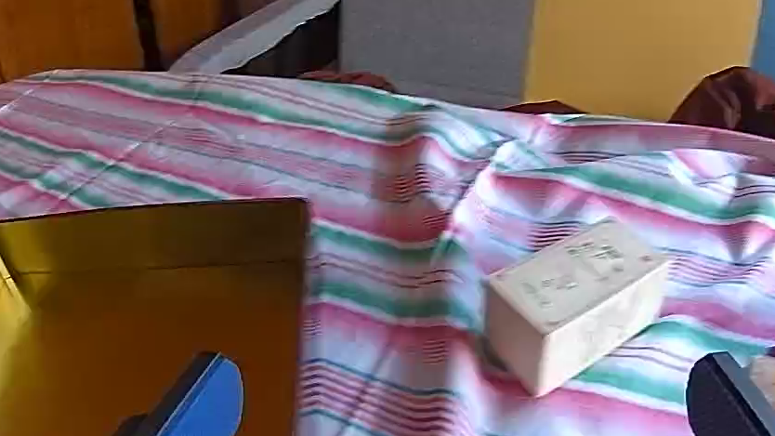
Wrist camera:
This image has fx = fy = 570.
Starting from the middle of the photo, should the arm slide left or right to avoid the cream rectangular box located at (572, 300)?
Left.
If I push the cream rectangular box located at (572, 300) from its left side, will it move away from the centre or toward the centre of the photo?
Away from the centre.
